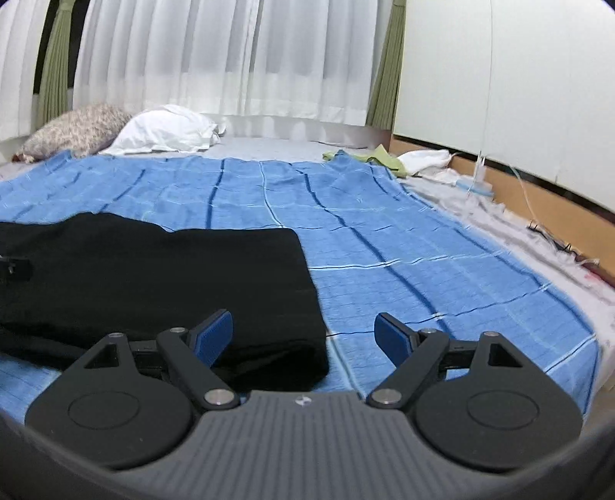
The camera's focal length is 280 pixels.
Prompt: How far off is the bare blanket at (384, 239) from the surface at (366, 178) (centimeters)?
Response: ~35.3 cm

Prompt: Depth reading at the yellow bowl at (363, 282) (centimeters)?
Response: not in this picture

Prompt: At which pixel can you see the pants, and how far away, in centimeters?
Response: (154, 277), 24.4 cm

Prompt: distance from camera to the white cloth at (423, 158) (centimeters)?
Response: ~101.4 cm

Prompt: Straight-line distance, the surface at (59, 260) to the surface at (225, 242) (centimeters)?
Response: ~20.5 cm

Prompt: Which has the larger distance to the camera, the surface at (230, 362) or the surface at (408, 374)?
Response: the surface at (230, 362)

